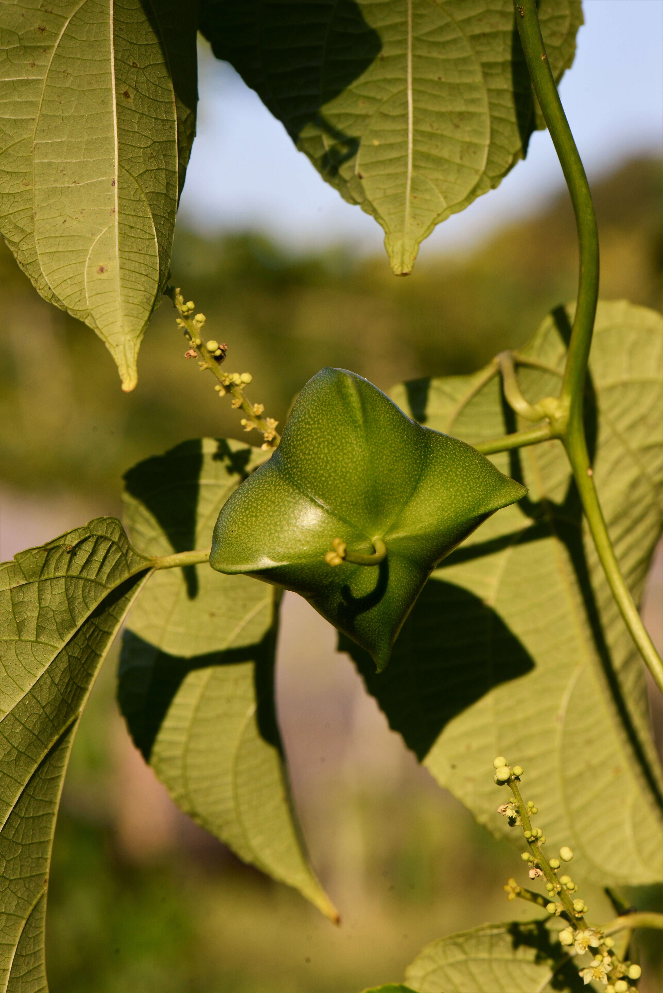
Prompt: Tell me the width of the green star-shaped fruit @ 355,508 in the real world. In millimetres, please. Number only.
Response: 40

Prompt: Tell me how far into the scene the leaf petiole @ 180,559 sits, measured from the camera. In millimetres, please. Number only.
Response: 192

